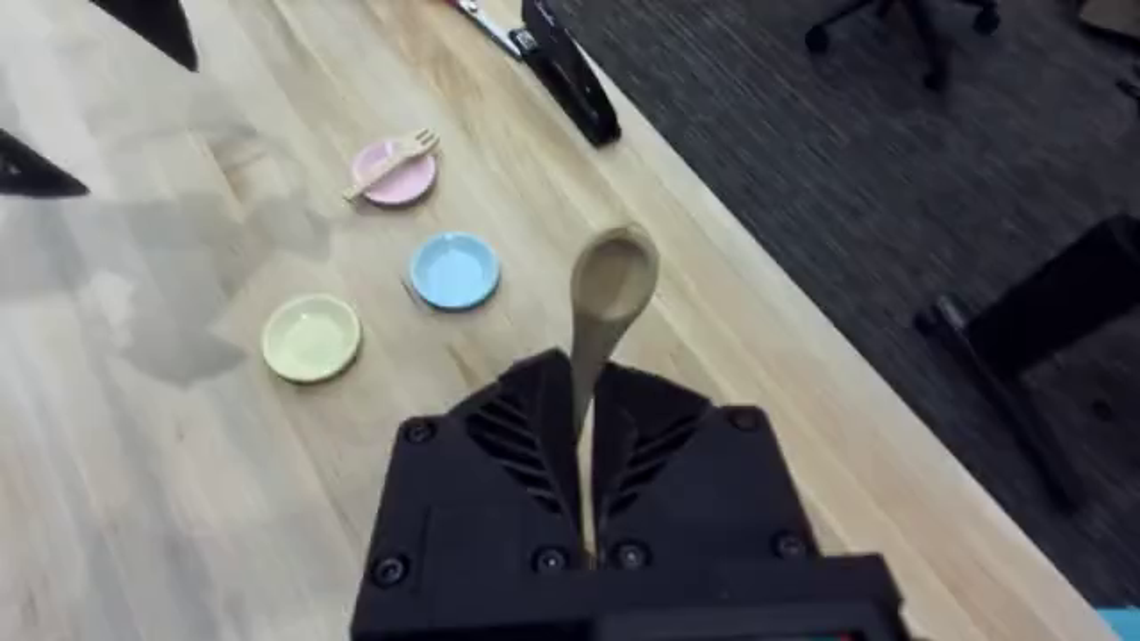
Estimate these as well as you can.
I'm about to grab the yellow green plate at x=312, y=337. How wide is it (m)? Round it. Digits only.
0.08
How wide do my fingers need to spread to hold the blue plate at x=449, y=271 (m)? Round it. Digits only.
0.08
